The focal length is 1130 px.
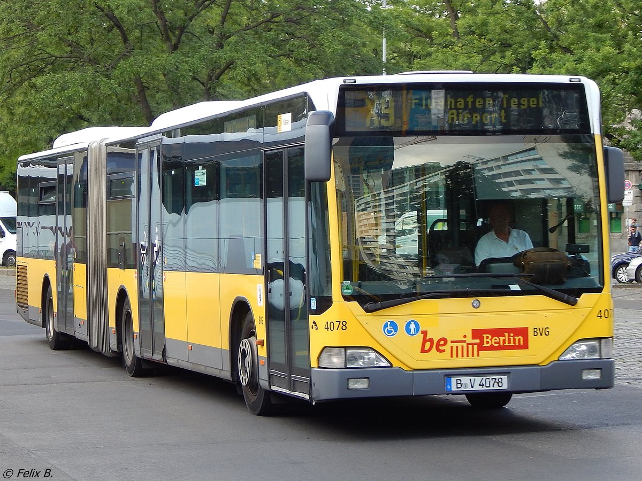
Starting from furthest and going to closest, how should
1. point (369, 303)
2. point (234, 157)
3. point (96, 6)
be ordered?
1. point (96, 6)
2. point (234, 157)
3. point (369, 303)

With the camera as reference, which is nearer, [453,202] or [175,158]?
[453,202]

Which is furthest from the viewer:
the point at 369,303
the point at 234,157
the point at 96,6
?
the point at 96,6

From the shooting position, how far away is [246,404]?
1073 cm

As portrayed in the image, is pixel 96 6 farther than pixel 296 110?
Yes

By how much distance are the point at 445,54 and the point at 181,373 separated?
22.3 metres

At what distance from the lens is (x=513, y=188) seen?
29.7 feet

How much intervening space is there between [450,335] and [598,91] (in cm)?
244

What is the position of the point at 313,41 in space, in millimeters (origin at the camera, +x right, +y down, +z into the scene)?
(-207, -5700, 32344)

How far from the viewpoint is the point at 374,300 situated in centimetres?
873

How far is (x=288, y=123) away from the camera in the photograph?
9.54 m

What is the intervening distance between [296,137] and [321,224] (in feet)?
3.06

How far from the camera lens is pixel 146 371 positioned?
46.3 feet

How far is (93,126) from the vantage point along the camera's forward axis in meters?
33.3

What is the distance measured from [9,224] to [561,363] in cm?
4225

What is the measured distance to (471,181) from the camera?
29.3 ft

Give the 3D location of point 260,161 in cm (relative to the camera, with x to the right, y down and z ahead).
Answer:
(-54, -71, 1016)

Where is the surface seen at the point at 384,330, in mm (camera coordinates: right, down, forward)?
(496, 699, 8742)

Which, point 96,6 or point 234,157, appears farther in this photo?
point 96,6

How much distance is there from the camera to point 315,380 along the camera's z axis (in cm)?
878

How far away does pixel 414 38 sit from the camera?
47.6 metres

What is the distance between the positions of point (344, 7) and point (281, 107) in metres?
23.6

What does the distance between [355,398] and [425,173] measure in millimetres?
1844
